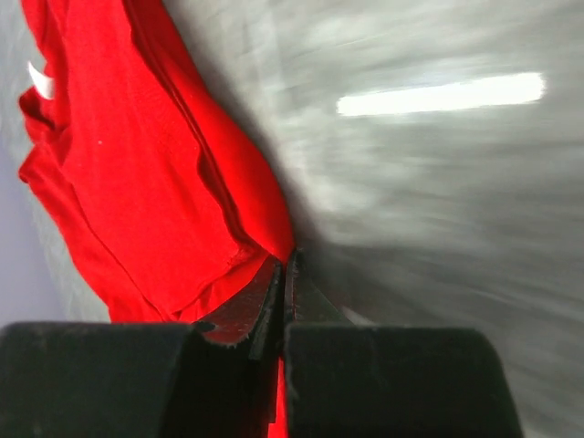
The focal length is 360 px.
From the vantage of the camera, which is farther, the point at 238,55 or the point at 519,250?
the point at 238,55

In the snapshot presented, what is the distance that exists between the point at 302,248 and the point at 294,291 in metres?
0.044

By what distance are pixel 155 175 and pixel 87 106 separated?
0.263ft

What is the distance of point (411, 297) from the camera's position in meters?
0.117

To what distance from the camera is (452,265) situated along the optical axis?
10.4cm

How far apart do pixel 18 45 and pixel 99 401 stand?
15.37 inches

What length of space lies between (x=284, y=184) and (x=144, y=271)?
13.2 centimetres

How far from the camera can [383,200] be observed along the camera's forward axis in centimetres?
11.3

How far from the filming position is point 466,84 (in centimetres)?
8.7

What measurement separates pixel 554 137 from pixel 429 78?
1.27 inches

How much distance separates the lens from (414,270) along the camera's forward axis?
0.370 ft

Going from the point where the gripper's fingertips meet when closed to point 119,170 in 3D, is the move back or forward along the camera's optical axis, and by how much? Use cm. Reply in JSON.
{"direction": "forward", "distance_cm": 5.9}

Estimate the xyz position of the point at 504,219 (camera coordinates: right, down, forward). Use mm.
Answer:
(52, 1, 91)

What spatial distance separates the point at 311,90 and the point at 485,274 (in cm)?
7.7

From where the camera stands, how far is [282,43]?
12.1 centimetres

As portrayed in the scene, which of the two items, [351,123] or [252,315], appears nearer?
[252,315]

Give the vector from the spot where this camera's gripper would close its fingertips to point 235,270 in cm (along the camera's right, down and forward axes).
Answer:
(-2.3, 0.6, 1.3)

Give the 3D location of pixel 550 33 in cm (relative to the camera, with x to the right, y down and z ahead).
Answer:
(5.2, -3.8, 7.4)

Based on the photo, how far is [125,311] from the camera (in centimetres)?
27.9

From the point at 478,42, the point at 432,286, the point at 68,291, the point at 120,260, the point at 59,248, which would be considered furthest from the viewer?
the point at 68,291

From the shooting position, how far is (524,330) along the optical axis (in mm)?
96

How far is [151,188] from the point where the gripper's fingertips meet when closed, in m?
0.089

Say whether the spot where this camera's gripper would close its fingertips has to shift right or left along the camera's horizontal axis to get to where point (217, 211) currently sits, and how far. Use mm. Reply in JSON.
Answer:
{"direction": "left", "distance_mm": 29}

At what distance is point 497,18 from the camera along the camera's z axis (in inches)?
3.13

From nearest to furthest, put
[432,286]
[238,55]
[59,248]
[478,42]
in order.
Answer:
[478,42] < [432,286] < [238,55] < [59,248]

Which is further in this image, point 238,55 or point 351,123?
point 238,55

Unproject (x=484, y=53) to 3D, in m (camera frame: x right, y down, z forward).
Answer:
(0.043, -0.038, 0.083)
